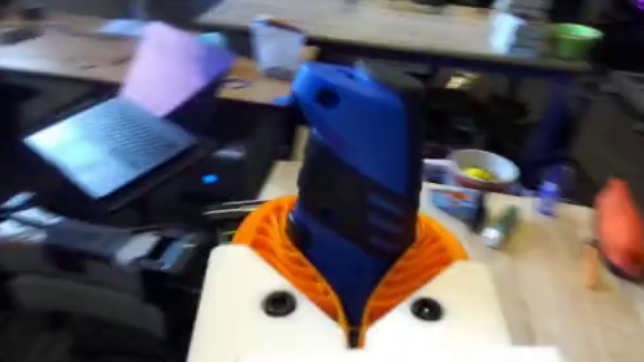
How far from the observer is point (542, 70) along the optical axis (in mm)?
2071

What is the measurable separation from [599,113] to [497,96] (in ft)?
3.738

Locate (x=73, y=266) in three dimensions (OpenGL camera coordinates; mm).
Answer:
(-273, -94, -537)

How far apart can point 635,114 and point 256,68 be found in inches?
112.76

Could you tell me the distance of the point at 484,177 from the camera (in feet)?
3.464

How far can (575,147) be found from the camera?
2800 millimetres

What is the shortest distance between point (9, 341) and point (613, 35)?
4.603m

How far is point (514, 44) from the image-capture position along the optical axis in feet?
6.822

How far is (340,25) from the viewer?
7.195 ft

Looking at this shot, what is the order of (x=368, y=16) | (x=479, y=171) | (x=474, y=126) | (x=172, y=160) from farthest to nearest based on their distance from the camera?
(x=474, y=126), (x=368, y=16), (x=479, y=171), (x=172, y=160)

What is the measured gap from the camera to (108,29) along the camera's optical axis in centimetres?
189.9

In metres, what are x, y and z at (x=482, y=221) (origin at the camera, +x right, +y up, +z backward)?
(0.312, -0.078, -0.912)

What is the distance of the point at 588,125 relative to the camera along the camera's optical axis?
307.1 centimetres

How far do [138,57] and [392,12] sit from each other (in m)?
1.656

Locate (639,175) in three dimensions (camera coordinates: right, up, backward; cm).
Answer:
(177.8, 2.9, -258.3)

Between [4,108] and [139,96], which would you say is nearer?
[139,96]

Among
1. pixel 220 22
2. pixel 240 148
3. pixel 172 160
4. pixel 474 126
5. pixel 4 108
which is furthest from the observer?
pixel 474 126

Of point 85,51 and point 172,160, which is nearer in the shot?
point 172,160

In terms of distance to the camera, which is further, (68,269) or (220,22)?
(220,22)

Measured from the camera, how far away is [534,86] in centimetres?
325.3

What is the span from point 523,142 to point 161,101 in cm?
198.4

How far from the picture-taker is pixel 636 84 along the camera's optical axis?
334.2 centimetres

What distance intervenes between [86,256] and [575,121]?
2.311 m
